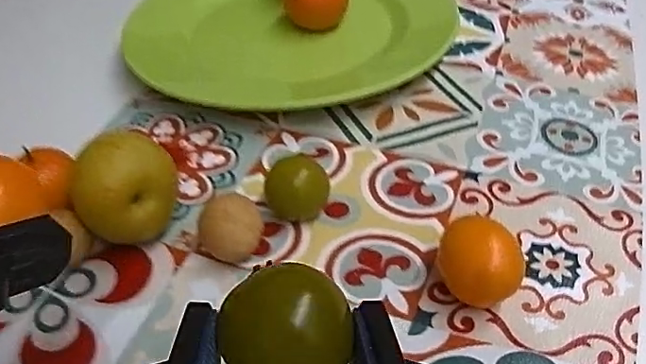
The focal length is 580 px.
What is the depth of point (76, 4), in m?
0.475
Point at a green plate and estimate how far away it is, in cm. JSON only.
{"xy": [215, 38], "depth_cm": 38.7}
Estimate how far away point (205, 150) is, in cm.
30.6
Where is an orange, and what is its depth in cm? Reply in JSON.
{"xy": [483, 264], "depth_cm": 20.3}
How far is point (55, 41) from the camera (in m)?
0.426
